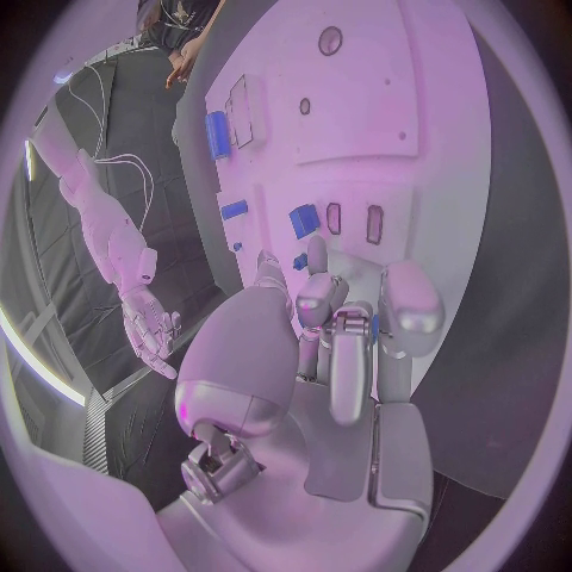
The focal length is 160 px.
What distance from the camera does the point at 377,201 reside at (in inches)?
3.96

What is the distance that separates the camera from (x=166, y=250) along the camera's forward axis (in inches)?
36.74

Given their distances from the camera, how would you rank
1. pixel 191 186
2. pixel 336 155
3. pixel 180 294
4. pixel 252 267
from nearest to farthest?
pixel 336 155, pixel 252 267, pixel 191 186, pixel 180 294

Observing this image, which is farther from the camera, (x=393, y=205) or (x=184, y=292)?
(x=184, y=292)

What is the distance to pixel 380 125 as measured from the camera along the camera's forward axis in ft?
0.246

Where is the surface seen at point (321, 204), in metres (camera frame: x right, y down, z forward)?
(0.030, -0.062, 0.139)

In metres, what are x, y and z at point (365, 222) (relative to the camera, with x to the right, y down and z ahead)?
(0.060, -0.042, 0.114)

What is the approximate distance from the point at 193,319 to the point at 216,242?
1.126 m

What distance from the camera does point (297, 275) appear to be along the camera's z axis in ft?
0.734

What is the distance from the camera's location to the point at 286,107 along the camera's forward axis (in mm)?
120

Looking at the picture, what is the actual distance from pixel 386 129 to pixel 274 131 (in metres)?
0.122

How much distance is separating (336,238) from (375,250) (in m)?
0.038

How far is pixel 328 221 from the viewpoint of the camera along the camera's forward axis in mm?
140

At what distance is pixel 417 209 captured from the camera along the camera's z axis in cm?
8.5

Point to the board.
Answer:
[393, 106]

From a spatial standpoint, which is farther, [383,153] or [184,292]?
[184,292]

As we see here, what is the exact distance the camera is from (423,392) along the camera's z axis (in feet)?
0.424

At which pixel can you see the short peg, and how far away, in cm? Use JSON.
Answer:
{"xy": [305, 221], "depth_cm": 13.5}

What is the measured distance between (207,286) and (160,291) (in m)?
0.441
